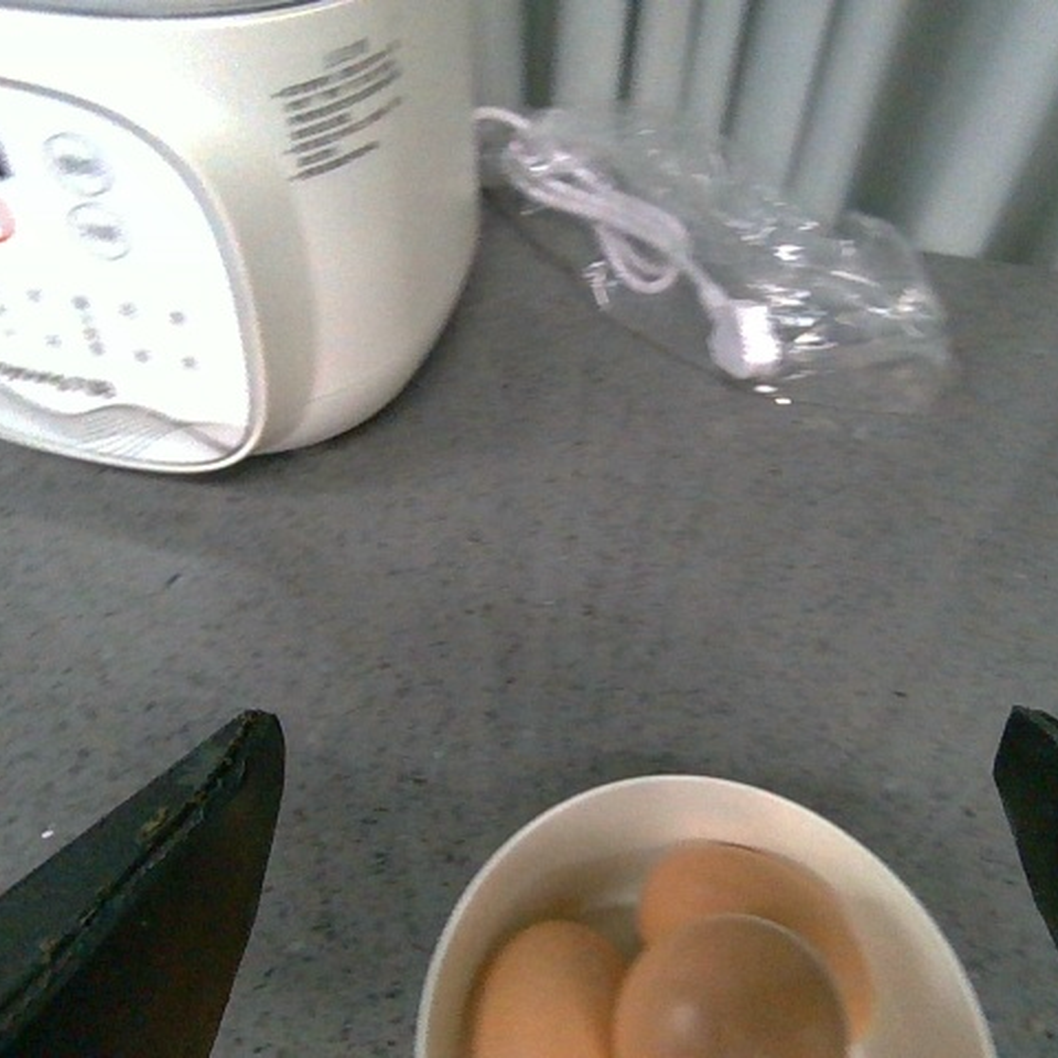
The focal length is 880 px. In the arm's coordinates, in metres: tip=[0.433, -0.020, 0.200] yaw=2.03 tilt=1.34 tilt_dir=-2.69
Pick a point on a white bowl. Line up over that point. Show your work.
White bowl: at (508, 880)
Where the gripper would land: (570, 1046)
Gap right in the image ≈ -0.014 m
Gap up in the image ≈ 0.033 m
Image right, in the arm's axes = (cos(yaw), sin(yaw)) = (cos(2.03), sin(2.03)) = (-0.443, 0.896)
Image up, in the arm's axes = (-sin(yaw), cos(yaw)) = (-0.896, -0.443)
Move = gap right · image right + gap up · image up = -0.014 · (-0.443, 0.896) + 0.033 · (-0.896, -0.443) = (-0.023, -0.027) m
New position = tip + move = (0.433, -0.020) + (-0.023, -0.027) = (0.410, -0.047) m
Length of the move = √((-0.023)² + (-0.027)²) = 0.035 m
Already lined up (within 0.02 m)? 0.035 ≥ 0.02, so no
